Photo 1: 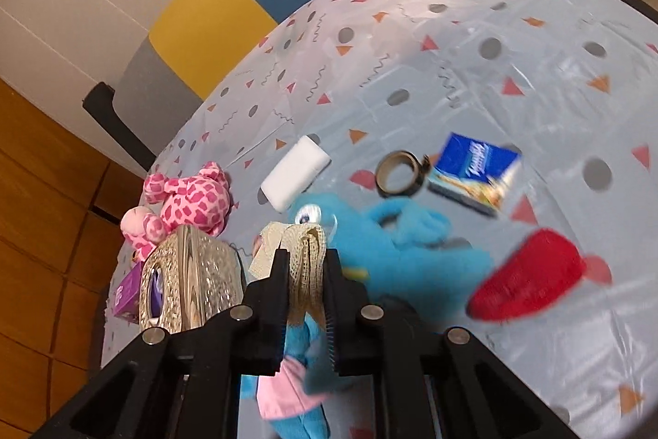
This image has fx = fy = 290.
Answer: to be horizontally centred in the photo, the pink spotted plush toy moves right.
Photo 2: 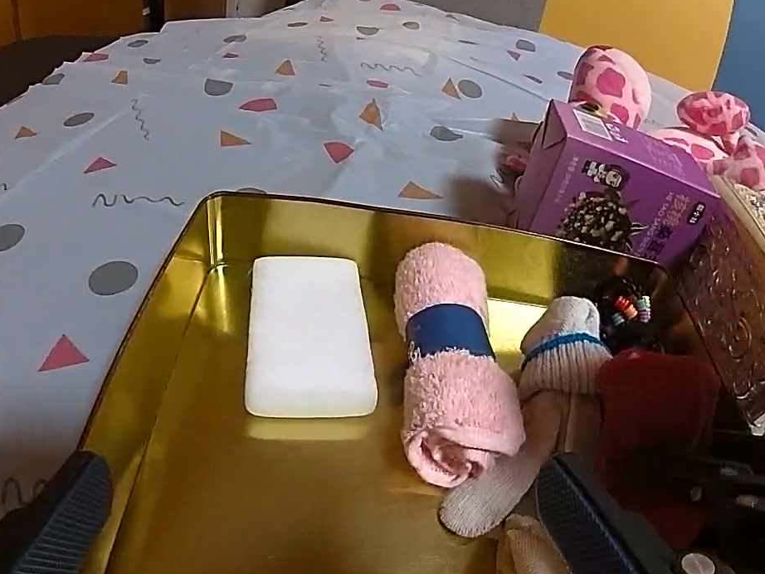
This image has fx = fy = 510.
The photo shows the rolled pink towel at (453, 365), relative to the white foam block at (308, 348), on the right.
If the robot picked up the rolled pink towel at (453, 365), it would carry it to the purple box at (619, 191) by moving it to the right in the frame.
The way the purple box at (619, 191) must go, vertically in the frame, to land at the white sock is down.
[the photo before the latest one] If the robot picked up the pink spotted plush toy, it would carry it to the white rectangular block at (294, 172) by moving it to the right in the frame.
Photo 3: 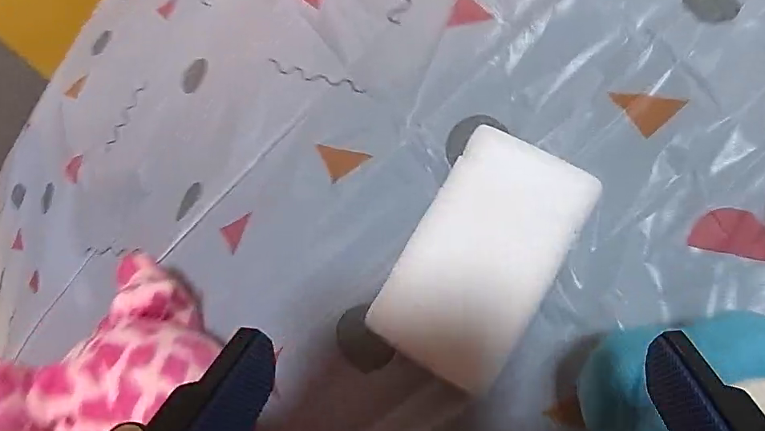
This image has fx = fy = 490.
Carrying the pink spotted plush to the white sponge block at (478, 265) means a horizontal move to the right in the frame.
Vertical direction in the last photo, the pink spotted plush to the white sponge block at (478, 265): up.
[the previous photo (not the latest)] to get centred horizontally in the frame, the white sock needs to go left.
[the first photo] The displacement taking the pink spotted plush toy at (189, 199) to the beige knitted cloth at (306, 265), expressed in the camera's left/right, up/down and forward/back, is 16 cm right, 1 cm down and 27 cm back.
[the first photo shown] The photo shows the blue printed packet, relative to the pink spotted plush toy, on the right.
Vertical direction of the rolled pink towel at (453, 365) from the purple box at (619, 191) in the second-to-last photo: down
